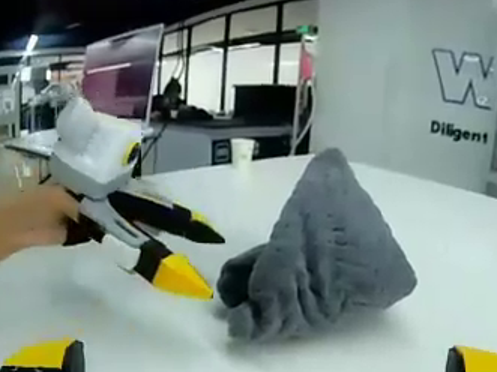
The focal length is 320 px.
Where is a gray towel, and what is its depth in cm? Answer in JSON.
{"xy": [332, 264], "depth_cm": 25.6}
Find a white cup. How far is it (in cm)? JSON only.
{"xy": [242, 146], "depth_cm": 91.9}
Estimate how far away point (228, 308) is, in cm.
31.0
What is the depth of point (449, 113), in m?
2.172
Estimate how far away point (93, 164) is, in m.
0.238
